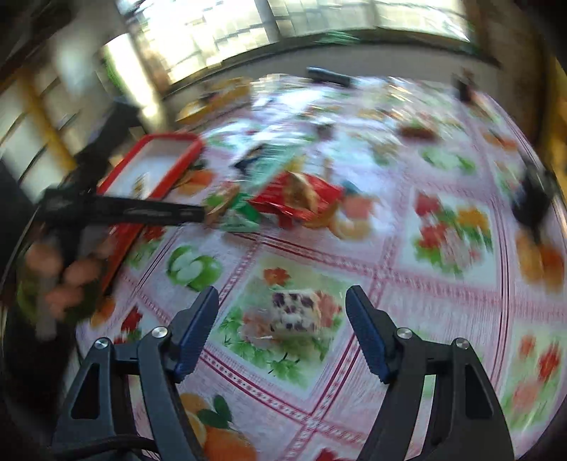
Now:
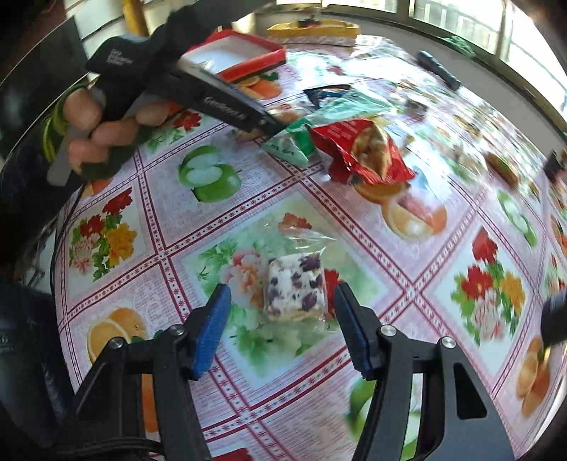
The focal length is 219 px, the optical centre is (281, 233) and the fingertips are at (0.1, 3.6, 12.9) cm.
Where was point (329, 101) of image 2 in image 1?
[254, 167]
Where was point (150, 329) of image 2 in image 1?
[208, 400]
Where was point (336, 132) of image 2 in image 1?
[268, 194]
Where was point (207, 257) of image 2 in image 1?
[224, 328]
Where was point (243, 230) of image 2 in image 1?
[240, 297]
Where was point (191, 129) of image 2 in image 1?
[160, 238]
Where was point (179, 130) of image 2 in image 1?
[150, 243]
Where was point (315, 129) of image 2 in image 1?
[251, 199]
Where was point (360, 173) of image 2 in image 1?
[298, 216]
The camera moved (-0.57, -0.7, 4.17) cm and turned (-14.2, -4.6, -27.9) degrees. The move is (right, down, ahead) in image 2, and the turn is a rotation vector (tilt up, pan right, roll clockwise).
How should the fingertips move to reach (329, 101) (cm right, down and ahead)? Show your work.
Match in image 1: (254, 167)
Lens distortion: too large to triangulate
Depth by eye ≈ 19.6 cm
Right of the camera ≈ 5.0 cm
Down from the camera ≈ -13.9 cm
Offset = (right, down, depth) - fingertips = (5.0, -13.9, 19.6) - (0.1, 3.6, 12.9) = (4.9, -17.5, 6.7) cm
Between the fingers? no
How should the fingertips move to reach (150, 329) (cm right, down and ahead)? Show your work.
Match in image 1: (208, 400)
Lens distortion: too large to triangulate
Depth by eye ≈ 11.5 cm
Right of the camera ≈ -8.6 cm
Down from the camera ≈ 6.3 cm
Offset = (right, down, depth) - fingertips = (-8.6, 6.3, 11.5) - (0.1, 3.6, 12.9) = (-8.7, 2.7, -1.4) cm
Between the fingers? no
